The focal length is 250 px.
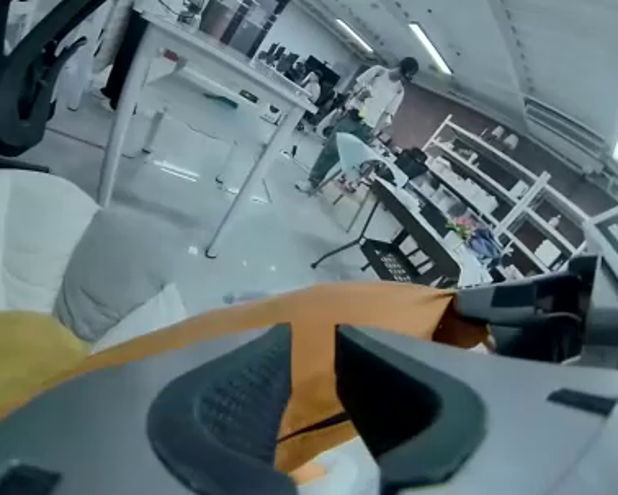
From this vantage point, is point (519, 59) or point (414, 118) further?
point (414, 118)

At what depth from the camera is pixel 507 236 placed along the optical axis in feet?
9.908

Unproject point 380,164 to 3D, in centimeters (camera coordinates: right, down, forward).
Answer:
(62.7, -71.9, 203.0)

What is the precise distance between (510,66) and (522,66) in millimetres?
248

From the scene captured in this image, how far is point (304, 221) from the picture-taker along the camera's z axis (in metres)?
1.955

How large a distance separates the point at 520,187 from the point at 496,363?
4317mm

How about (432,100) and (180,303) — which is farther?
(432,100)

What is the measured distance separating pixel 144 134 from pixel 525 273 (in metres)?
4.672

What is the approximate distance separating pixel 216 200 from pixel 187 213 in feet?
0.897

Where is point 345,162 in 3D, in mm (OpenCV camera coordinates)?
(304, -693, 1930)

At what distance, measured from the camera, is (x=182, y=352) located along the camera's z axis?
0.083 metres

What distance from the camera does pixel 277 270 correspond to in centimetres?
134.8

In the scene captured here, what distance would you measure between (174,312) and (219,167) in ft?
4.793

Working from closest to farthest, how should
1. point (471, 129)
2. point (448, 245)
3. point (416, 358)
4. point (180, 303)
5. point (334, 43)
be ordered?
point (416, 358)
point (180, 303)
point (448, 245)
point (471, 129)
point (334, 43)

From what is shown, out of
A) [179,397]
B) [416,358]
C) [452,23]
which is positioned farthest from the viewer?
[452,23]

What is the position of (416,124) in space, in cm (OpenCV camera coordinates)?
(232.5, -257.7, 462.7)

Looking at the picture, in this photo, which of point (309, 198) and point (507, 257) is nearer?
point (309, 198)

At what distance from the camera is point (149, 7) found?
0.899 meters

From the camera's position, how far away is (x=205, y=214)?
1296 mm

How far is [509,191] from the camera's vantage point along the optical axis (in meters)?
3.053

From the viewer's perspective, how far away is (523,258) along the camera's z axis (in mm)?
2971

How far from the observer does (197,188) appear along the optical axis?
140.4 centimetres

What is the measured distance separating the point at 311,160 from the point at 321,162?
1041mm
